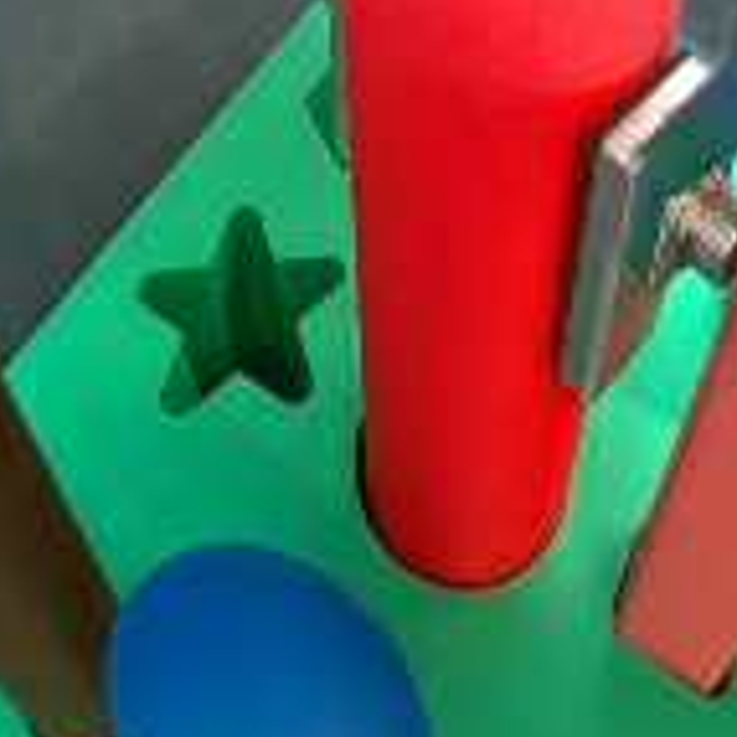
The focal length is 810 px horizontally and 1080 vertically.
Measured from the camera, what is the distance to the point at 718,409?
0.403 ft

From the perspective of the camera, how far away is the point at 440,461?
16.1 cm

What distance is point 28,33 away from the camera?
27.0 cm

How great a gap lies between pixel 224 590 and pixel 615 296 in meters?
0.07

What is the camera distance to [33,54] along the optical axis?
27.2 centimetres

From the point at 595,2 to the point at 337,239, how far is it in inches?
4.87

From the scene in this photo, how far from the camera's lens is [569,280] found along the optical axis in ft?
0.43

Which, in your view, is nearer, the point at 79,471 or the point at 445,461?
the point at 445,461

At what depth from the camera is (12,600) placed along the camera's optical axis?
13.0 centimetres

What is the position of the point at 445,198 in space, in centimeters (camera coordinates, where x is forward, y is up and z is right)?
(12.1, 1.9, 1.2)

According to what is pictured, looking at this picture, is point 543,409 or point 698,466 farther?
point 543,409

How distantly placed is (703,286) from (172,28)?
199 millimetres

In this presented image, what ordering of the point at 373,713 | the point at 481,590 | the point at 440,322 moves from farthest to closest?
the point at 481,590, the point at 440,322, the point at 373,713

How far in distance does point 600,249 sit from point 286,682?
0.216 ft

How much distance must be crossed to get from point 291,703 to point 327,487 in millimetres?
79

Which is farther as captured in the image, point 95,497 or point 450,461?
point 95,497

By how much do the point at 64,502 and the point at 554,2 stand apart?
10.0 centimetres

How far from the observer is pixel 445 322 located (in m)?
0.14

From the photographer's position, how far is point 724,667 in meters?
0.16

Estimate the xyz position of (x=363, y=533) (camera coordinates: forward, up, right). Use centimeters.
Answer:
(18.8, -2.9, -0.1)

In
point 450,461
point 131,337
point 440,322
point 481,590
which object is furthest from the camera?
point 131,337

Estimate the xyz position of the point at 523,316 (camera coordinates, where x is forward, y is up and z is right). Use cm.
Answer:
(13.4, 0.6, 2.6)

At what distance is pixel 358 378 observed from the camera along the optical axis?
20.9 centimetres
